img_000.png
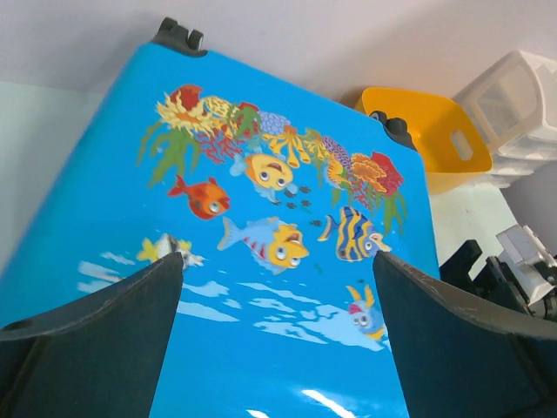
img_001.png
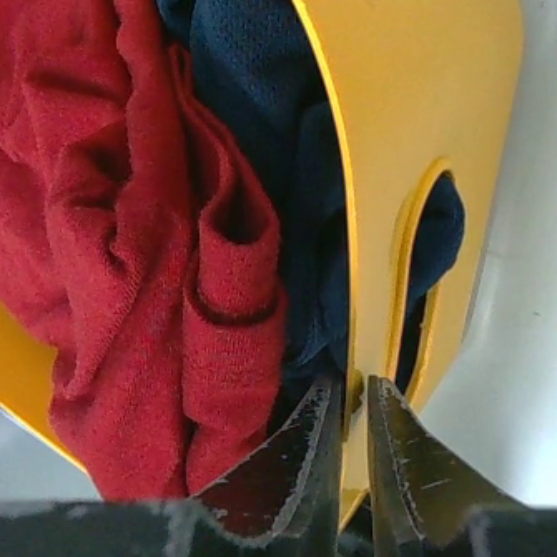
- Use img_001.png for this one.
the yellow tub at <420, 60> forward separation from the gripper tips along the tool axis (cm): 5
